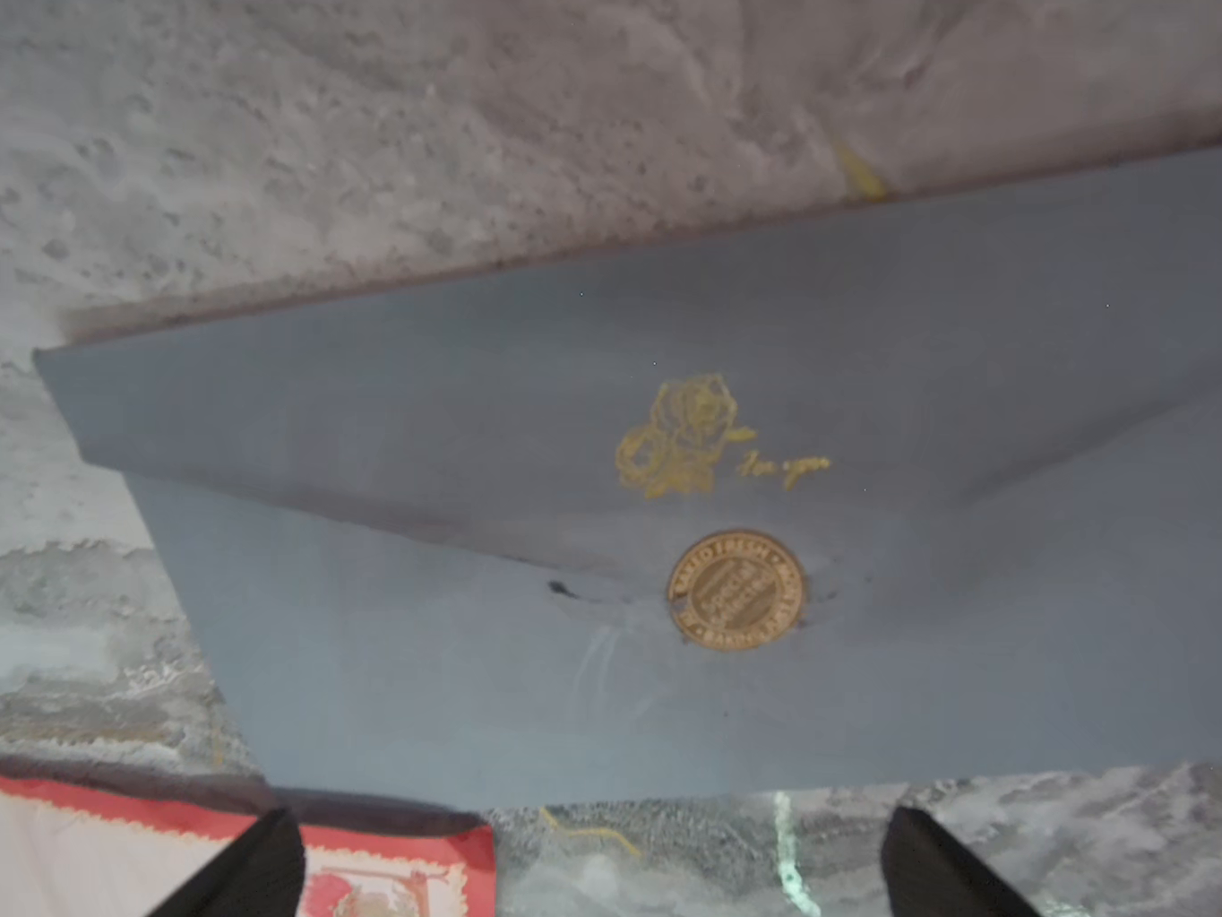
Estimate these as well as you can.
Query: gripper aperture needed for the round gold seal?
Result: About 1.0 inches
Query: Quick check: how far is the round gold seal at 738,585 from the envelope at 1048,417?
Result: About 2.2 inches
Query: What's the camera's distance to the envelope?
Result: About 3.8 inches
